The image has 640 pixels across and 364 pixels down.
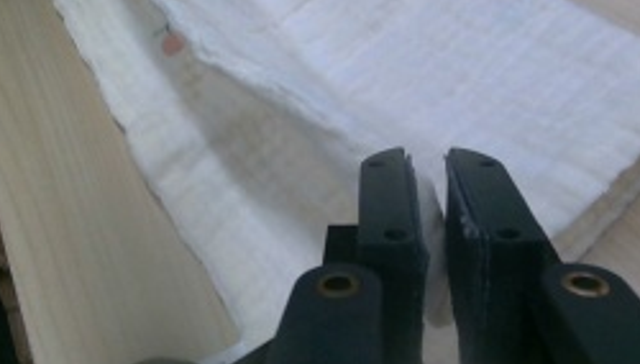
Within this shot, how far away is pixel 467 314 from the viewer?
0.261 feet

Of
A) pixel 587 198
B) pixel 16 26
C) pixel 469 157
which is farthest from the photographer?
pixel 16 26

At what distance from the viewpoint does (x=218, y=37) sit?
7.76 inches

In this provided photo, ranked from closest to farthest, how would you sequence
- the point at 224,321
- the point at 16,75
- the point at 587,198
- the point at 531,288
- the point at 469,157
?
the point at 531,288
the point at 469,157
the point at 587,198
the point at 224,321
the point at 16,75

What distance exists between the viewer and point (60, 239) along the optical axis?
196 mm

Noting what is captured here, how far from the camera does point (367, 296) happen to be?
67 millimetres

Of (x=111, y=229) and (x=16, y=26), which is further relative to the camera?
(x=16, y=26)

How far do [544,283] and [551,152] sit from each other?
0.288 ft

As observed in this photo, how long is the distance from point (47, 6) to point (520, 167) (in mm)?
248

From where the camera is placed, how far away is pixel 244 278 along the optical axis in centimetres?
16.5

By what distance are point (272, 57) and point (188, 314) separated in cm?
9.0

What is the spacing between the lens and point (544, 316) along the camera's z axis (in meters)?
0.07

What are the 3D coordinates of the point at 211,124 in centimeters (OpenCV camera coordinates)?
(-3.8, -2.1, 20.2)

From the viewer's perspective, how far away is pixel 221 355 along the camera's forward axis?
152 mm

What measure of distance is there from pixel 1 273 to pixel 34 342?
5.43 inches

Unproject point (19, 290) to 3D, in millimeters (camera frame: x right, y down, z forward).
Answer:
(-95, 35, 189)

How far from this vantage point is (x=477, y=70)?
0.579ft

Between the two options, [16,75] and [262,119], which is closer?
[262,119]

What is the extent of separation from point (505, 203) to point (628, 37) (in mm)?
113

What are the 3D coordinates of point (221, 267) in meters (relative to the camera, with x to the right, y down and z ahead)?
(-0.029, 0.025, 0.170)

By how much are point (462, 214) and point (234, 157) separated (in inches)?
4.71

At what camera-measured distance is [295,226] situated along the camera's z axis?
0.17 m

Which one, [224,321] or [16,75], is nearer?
[224,321]
